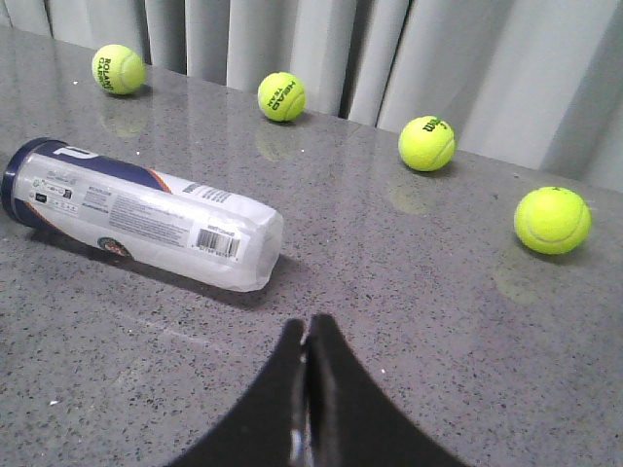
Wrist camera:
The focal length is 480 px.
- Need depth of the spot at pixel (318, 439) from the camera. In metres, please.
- approx. 0.085 m
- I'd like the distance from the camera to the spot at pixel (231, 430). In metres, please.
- approx. 0.069 m
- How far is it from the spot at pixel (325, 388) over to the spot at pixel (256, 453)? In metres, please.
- approx. 0.021 m
